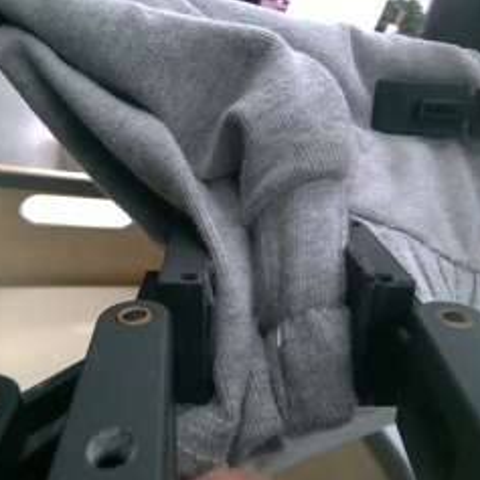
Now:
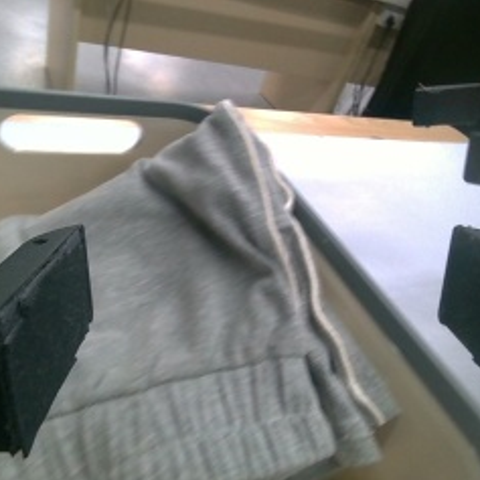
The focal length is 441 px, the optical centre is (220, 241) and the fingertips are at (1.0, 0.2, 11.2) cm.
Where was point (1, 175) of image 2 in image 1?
[19, 244]
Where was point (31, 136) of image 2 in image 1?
[46, 212]
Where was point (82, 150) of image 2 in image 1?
[88, 224]
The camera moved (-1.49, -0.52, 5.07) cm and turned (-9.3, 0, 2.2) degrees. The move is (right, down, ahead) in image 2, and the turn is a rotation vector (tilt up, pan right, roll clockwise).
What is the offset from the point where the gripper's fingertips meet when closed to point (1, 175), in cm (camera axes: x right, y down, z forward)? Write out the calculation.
In image 1: (19, 244)
Lens distortion: small, but the point shifts too little to triangulate reliably
Depth: about 26.3 cm
Right of the camera: about -13.2 cm
Down from the camera: about -4.0 cm
Offset = (right, down, depth) - fingertips = (-13.2, -4.0, 26.3) - (1.0, 0.2, 11.2) = (-14.2, -4.2, 15.1) cm
Between the fingers? no
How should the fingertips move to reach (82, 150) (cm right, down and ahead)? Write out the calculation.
In image 1: (88, 224)
Lens distortion: small
Without the rotation = (88, 224) rotated by (9.3, 0, -2.2) degrees = (84, 156)
Parallax in y = 156 - 150 = 6 px, too small to triangulate
Depth: about 27.8 cm
Right of the camera = (x - centre x) * depth / focal length = (82 - 220) * 27.8 / 441 = -8.7 cm
Down from the camera = (y - centre y) * depth / focal length = (150 - 241) * 27.8 / 441 = -5.7 cm
Offset = (right, down, depth) - fingertips = (-8.7, -5.7, 27.8) - (1.0, 0.2, 11.2) = (-9.7, -5.9, 16.6) cm
Between the fingers? no
